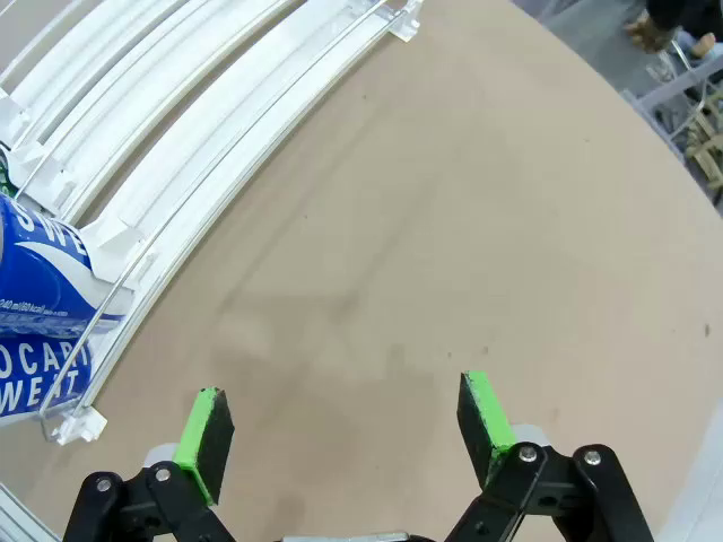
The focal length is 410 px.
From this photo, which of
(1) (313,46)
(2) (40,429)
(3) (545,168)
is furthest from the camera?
(3) (545,168)

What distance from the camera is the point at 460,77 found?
0.288 metres

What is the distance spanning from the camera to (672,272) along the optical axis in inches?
12.20

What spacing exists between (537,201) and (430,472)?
207 millimetres

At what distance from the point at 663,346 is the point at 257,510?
14.00 inches

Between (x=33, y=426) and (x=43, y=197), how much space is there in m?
0.152

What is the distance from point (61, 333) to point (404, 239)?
0.206 metres

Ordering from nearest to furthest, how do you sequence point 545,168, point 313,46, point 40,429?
point 40,429 < point 313,46 < point 545,168

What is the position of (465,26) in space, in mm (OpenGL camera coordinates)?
(89, 218, -298)

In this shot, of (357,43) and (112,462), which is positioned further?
(357,43)

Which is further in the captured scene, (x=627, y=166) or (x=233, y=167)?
(x=627, y=166)

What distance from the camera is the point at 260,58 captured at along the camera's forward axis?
0.252 m

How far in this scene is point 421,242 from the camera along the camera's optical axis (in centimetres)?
26.3

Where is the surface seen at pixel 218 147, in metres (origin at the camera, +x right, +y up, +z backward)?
(-0.090, 0.084, -0.239)

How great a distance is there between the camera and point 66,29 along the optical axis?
0.227m

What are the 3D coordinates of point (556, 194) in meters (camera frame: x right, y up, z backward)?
(0.151, 0.066, -0.290)

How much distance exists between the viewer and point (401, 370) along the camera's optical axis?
25.0cm

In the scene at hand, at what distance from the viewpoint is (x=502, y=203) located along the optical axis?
27.9cm

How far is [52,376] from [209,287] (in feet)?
0.354

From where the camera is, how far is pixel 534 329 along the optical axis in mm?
272

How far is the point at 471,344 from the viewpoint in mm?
261

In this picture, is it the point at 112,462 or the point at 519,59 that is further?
the point at 519,59

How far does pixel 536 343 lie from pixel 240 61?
0.286 meters
